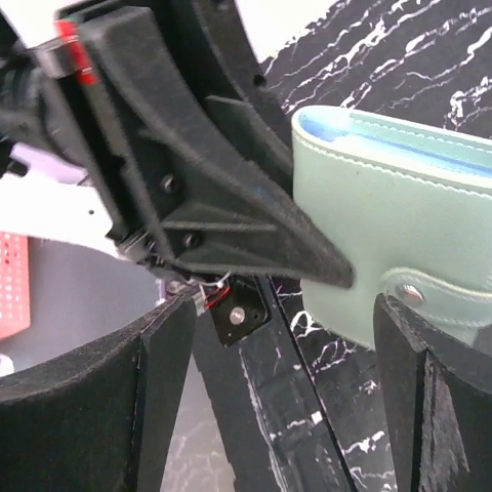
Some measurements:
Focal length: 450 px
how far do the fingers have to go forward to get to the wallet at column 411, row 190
14 mm
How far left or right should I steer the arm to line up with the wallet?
39 mm right
